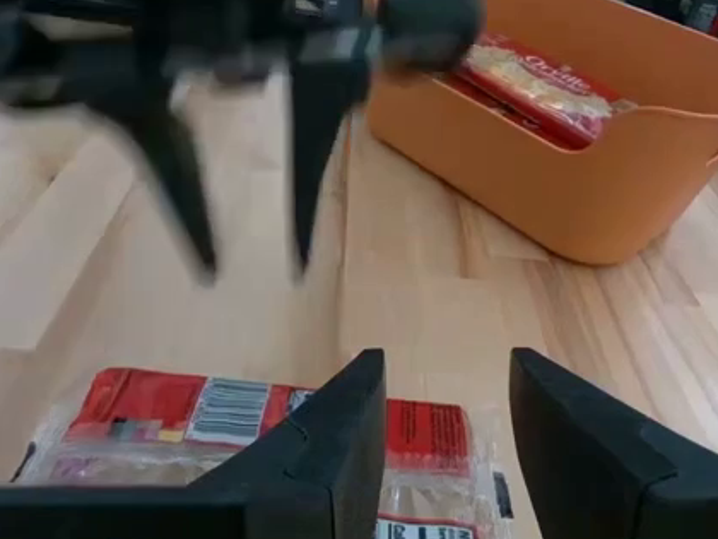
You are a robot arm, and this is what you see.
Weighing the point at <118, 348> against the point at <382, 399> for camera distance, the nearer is the point at <382, 399>.
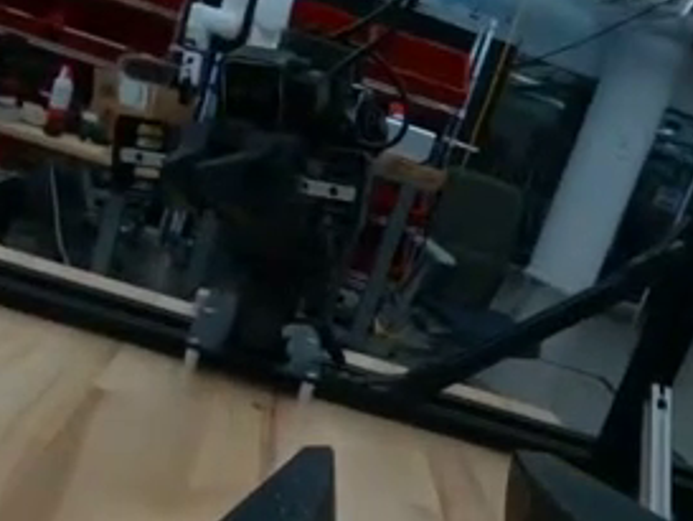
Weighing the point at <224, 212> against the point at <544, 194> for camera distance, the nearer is the point at <224, 212>.
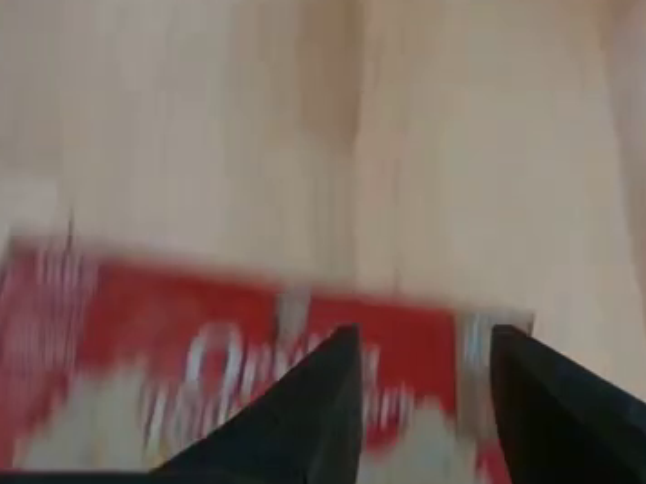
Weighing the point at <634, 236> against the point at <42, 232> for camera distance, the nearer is the point at <42, 232>.
